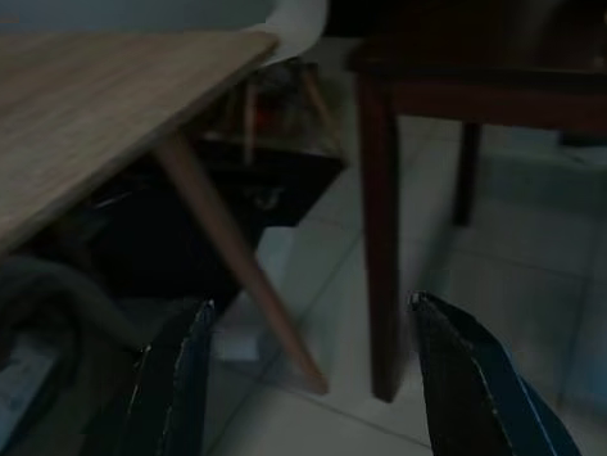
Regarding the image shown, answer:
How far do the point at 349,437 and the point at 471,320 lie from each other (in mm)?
931

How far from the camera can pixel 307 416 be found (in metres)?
0.99

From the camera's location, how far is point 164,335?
91 millimetres

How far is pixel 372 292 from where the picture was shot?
831 millimetres

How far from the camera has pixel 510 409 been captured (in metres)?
0.07

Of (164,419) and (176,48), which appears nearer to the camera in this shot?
(164,419)

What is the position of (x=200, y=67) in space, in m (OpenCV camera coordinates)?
(-0.123, -0.191, 0.622)

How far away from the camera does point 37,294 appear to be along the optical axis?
799 mm

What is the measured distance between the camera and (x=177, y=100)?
1.841ft

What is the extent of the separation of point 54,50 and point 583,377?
1.09m

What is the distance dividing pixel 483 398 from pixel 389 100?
1.957 ft

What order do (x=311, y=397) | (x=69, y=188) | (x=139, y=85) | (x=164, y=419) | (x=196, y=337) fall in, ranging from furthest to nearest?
(x=311, y=397) → (x=139, y=85) → (x=69, y=188) → (x=196, y=337) → (x=164, y=419)

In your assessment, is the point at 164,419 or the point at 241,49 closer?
the point at 164,419

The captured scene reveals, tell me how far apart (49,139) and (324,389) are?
70.9cm

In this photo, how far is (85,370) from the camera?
0.76 metres

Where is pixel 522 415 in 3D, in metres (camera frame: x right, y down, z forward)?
(0.031, 0.026, 0.073)

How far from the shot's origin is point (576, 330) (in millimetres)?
1067

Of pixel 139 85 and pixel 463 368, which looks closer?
pixel 463 368

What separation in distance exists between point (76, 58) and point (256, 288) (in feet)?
1.45

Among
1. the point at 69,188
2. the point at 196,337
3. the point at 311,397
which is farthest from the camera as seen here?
the point at 311,397

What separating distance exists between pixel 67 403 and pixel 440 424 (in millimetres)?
754

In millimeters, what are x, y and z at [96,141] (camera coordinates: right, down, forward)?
(-210, -87, 519)

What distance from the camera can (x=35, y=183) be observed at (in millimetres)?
475
